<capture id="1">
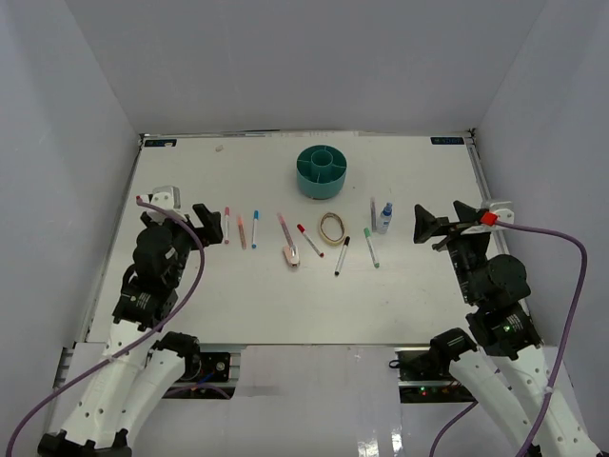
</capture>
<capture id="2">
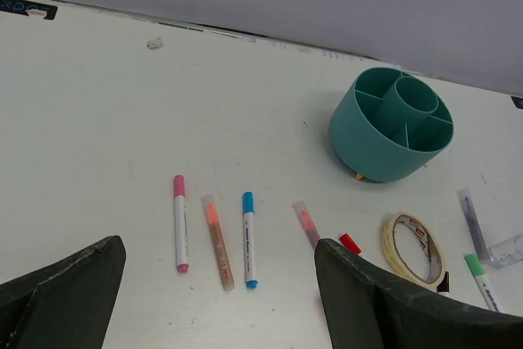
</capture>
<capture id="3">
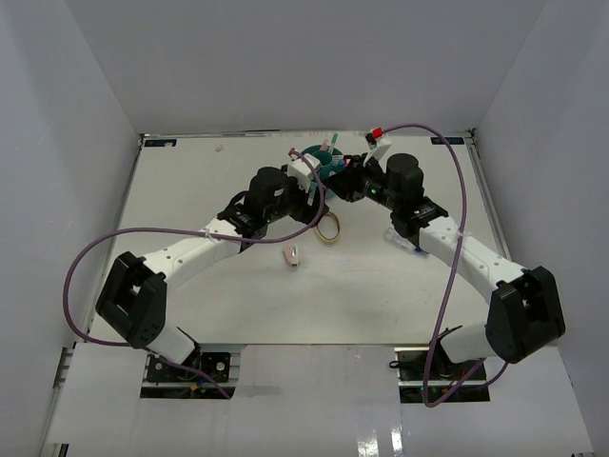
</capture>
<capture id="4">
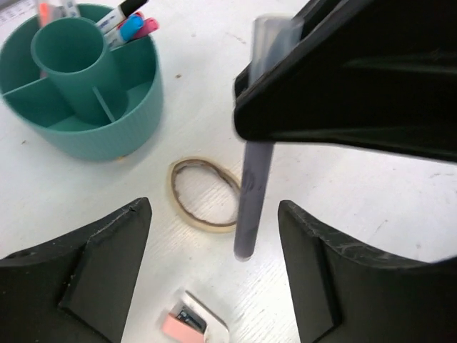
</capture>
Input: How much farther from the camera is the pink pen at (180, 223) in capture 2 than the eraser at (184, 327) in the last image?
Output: 14.5 centimetres.
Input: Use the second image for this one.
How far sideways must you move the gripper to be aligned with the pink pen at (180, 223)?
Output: 5.5 centimetres left.
